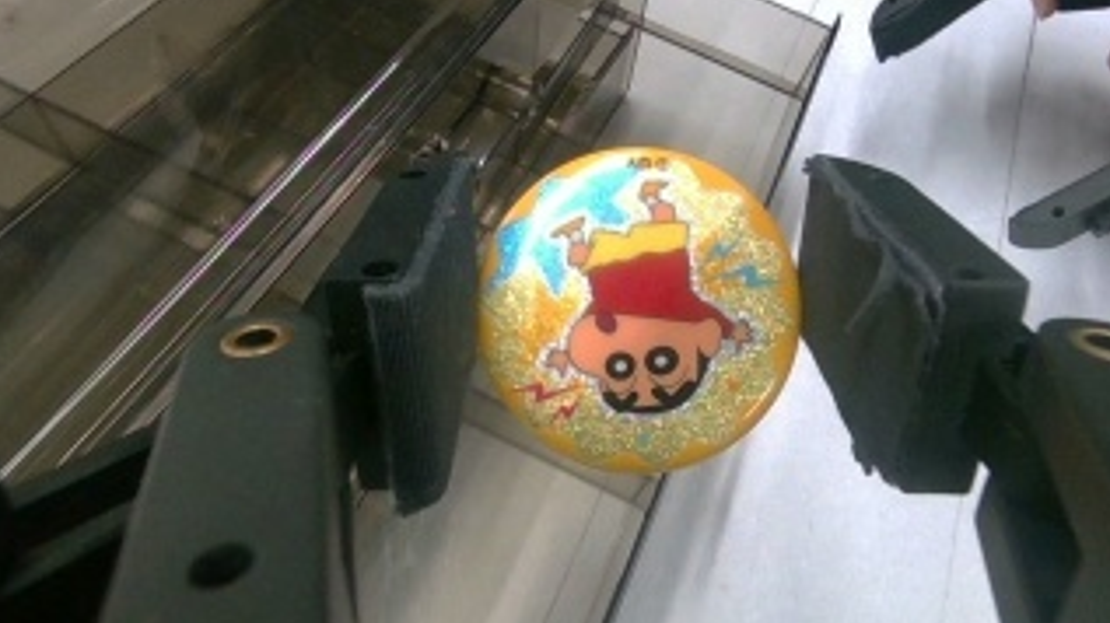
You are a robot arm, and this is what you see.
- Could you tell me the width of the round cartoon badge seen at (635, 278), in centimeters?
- Roughly 4 cm.
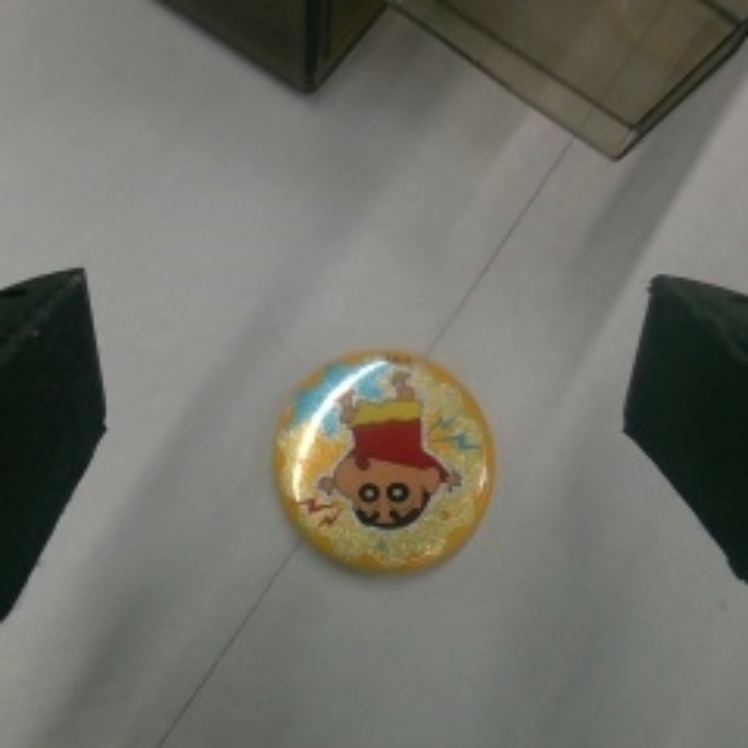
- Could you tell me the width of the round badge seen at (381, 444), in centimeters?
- Roughly 4 cm.
